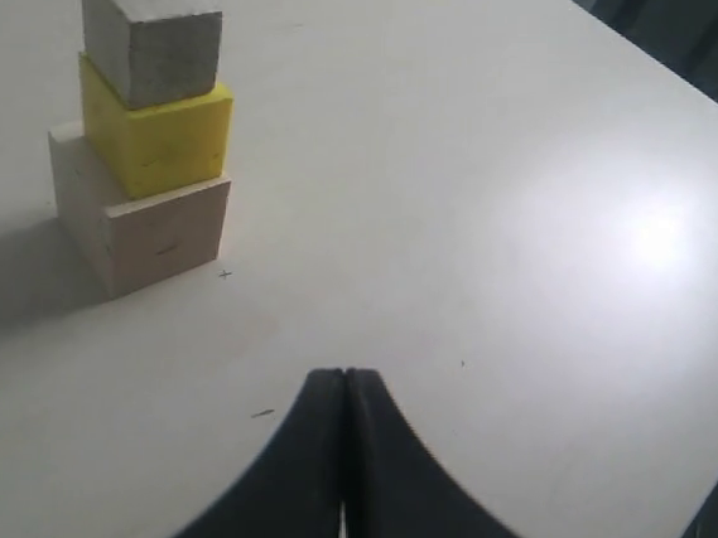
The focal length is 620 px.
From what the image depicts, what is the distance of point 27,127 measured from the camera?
46.3 centimetres

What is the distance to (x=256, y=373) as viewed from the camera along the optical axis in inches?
15.44

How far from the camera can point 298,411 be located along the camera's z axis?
9.7 cm

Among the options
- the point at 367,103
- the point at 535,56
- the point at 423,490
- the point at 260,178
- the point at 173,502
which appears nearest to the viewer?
the point at 423,490

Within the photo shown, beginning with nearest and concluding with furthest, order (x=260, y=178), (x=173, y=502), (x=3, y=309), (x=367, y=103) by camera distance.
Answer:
(x=173, y=502) < (x=3, y=309) < (x=260, y=178) < (x=367, y=103)

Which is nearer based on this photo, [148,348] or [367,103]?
[148,348]

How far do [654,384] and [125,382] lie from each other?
14.91 inches

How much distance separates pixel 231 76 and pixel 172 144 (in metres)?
0.265

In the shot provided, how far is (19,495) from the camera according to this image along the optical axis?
1.029ft

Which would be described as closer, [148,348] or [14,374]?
[14,374]

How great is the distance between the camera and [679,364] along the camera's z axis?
19.76 inches

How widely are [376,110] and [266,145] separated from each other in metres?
0.133

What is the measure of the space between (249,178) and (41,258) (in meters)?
0.166

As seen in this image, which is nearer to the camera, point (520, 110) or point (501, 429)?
point (501, 429)

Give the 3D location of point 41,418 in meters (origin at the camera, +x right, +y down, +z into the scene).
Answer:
(-0.173, 0.081, 0.339)

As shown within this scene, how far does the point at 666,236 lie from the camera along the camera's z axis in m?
0.603

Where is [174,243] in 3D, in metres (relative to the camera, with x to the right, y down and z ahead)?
(-0.117, -0.016, 0.392)

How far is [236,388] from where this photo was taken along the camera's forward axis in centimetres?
38.2

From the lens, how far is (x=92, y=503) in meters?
0.322

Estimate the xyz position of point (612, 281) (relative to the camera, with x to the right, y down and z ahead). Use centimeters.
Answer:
(21.7, 1.1, 54.2)

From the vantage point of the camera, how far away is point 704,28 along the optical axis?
6.217 ft

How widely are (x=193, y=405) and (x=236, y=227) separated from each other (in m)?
0.146

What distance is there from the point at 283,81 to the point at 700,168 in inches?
18.51
